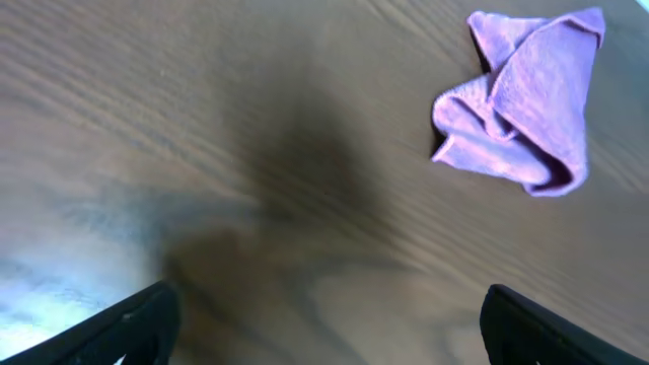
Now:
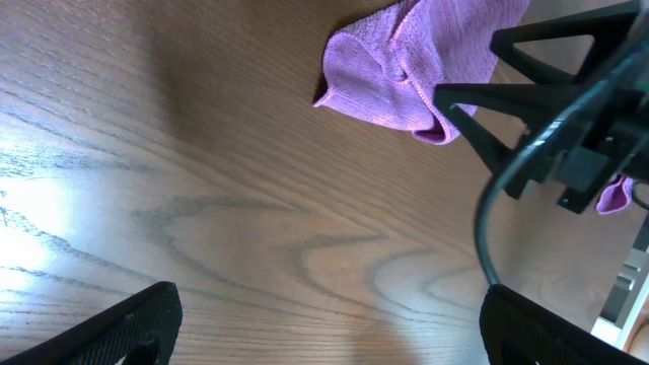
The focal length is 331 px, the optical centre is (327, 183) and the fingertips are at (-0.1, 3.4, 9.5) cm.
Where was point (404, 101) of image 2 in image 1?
[513, 157]
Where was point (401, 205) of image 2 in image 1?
[540, 276]
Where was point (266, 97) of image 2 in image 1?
[389, 154]
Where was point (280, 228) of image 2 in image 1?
[421, 298]
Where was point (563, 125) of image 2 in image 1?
out of view
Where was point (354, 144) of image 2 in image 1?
[476, 201]
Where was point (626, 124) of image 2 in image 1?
out of view
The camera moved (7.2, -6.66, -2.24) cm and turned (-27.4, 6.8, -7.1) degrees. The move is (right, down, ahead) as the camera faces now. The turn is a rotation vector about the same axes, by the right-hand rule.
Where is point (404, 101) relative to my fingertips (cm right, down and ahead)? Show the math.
Match in image 1: (513, 157)
Lens distortion: small
Without the rotation = (513, 157) rotated by (27.4, -6.8, 7.1) degrees = (499, 10)
Shift in x = 499 − 404 = 95 px
Pixels from centre = 499 − 327 = 172 px
Depth = (focal length × move right − pixels from centre × move ahead) / shift = (331 × 7.2 − 172 × (-2.24)) / 95 = (2383.2 − (-385.28)) / 95 = 2768.48 / 95 = 29.1 cm
Right of the camera = (x − centre x) × depth / focal length = (404 − 327) × 29.1 / 331 = 6.8 cm
Down from the camera = (y − centre y) × depth / focal length = (101 − 183) × 29.1 / 331 = -7.2 cm
Offset = (right, down, depth) − fingertips = (6.8, -7.2, 29.1) − (-0.1, 3.4, 9.5) = (6.9, -10.6, 19.6) cm
Between the fingers? no
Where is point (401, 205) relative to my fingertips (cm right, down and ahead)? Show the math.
Match in image 1: (540, 276)
Lens distortion: small
Without the rotation = (540, 276) rotated by (27.4, -6.8, 7.1) degrees = (480, 135)
Shift in x = 480 − 401 = 79 px
Pixels from centre = 480 − 327 = 153 px
Depth = (focal length × move right − pixels from centre × move ahead) / shift = (331 × 7.2 − 153 × (-2.24)) / 79 = (2383.2 − (-342.72)) / 79 = 2725.92 / 79 = 34.5 cm
Right of the camera = (x − centre x) × depth / focal length = (401 − 327) × 34.5 / 331 = 7.7 cm
Down from the camera = (y − centre y) × depth / focal length = (205 − 183) × 34.5 / 331 = 2.3 cm
Offset = (right, down, depth) − fingertips = (7.7, 2.3, 34.5) − (-0.1, 3.4, 9.5) = (7.8, -1.1, 25.0) cm
Between the fingers? no
